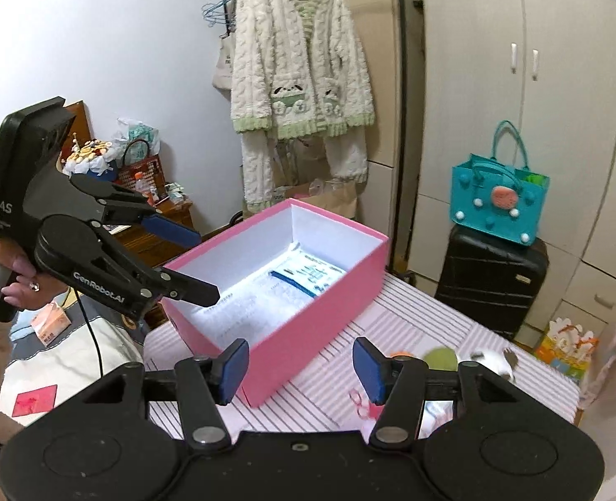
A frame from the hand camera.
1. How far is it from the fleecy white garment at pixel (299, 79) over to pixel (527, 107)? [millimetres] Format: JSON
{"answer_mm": 776}
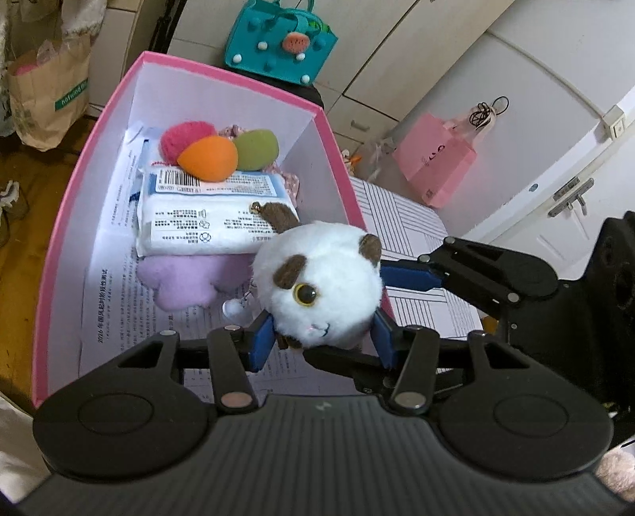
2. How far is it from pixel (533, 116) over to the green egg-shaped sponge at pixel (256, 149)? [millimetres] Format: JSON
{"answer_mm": 974}
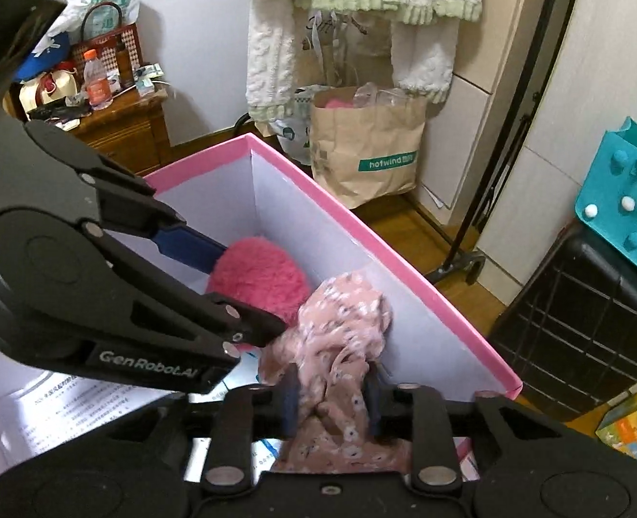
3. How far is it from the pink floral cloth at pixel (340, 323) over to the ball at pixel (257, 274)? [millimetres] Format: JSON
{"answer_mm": 57}
